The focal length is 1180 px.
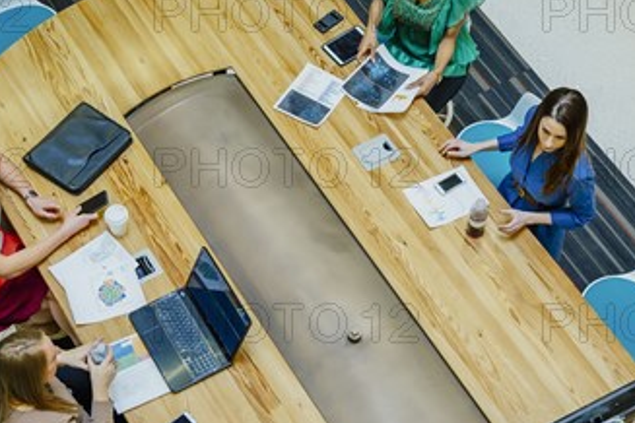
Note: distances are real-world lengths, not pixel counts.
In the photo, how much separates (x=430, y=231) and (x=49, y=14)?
2.25 metres

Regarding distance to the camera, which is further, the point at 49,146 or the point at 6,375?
the point at 49,146

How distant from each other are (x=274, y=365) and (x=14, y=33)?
90.9 inches

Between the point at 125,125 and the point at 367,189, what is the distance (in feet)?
3.52

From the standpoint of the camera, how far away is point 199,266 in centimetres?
454

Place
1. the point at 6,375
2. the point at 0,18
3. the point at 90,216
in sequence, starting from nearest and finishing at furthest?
the point at 6,375
the point at 90,216
the point at 0,18

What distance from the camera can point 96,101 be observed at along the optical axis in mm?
5109

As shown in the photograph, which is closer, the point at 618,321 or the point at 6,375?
the point at 6,375

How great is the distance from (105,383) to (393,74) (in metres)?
1.91

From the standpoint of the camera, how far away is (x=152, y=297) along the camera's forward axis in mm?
4614

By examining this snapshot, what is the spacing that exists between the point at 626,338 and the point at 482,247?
2.56 ft

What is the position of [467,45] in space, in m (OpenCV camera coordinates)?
(0.70, -0.77, 5.48)

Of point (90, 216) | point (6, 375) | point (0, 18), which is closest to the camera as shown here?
point (6, 375)

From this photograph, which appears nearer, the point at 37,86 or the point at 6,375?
the point at 6,375

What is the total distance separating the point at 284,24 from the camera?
5379mm

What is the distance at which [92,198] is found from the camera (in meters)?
4.83

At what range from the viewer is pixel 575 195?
15.8 ft

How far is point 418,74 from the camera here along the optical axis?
5246mm

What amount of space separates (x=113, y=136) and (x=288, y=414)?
1444 millimetres

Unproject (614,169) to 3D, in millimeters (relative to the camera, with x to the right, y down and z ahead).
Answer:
(1582, -222, 6250)

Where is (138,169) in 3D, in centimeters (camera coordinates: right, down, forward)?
(-75, -17, 496)

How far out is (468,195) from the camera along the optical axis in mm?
4914

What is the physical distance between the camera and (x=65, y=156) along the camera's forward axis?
4937mm
